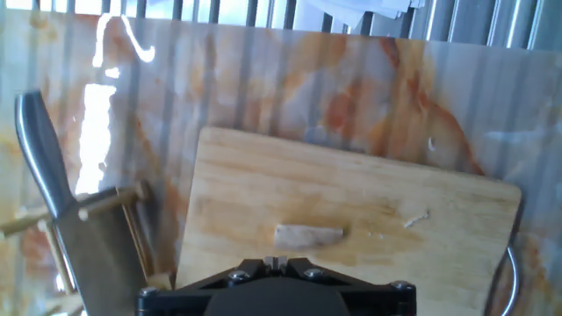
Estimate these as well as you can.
Q1. How much distance separates the camera from the spot at column 369, row 84? Reply in plain English.
A1. 42.7 centimetres, roughly.

Q2. What is the distance between the camera and the spot at column 417, row 265? Reply in plain English.
A2. I'd estimate 42.2 centimetres.

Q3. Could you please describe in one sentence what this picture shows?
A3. A wooden cutting board with a small pale piece on it lies on a glossy marble-patterned surface, with a cleaver in a wooden rack to the left and part of a dark gripper at the bottom edge.

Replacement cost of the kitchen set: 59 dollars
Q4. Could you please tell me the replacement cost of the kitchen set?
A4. 59 dollars

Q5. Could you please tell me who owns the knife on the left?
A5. I'm afraid the photo can't tell me who owns it.

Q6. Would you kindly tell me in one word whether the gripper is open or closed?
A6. Closed

Q7. Tell me how far into the scene the board at column 396, row 202 sits, measured from the camera. Reply in plain English.
A7. The camera is 41.7 centimetres from the board at column 396, row 202.

